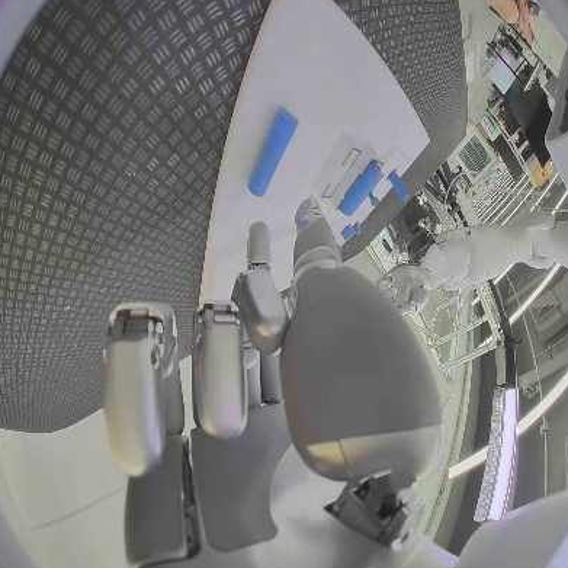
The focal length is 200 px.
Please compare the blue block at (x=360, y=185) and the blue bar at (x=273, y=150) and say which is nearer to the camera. The blue bar.
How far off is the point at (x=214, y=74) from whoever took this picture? About 7.3 centimeters.
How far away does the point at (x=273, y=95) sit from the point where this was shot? About 9.6 centimeters.
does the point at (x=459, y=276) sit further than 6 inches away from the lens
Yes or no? Yes.
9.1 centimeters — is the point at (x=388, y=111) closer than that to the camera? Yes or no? No.
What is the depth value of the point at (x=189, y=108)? About 7.9 centimeters.
